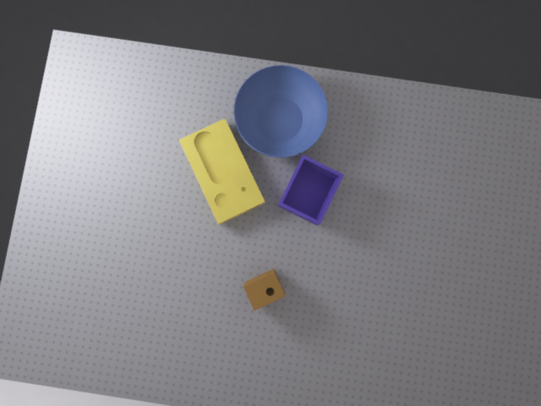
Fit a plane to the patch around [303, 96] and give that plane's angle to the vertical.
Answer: About 58°
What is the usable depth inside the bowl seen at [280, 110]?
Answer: About 2 in
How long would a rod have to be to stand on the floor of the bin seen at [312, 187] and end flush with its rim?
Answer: About 2 in
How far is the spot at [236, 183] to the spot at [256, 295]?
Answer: About 10 in
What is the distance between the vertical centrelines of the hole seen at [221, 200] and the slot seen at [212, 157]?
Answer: About 4 in
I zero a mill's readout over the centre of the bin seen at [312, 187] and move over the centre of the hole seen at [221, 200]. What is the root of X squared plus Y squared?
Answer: About 8 in
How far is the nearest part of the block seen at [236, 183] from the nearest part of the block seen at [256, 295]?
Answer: About 6 in
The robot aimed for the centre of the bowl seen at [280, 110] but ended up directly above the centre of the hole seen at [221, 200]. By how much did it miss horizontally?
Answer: About 10 in
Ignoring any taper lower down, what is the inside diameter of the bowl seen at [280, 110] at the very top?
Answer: About 8 in
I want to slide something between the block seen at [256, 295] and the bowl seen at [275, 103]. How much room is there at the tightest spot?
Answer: About 10 in
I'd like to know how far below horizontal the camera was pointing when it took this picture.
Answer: About 86°
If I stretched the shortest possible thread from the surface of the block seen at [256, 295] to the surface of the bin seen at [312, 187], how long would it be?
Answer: About 5 in
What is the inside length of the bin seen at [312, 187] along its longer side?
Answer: About 4 in
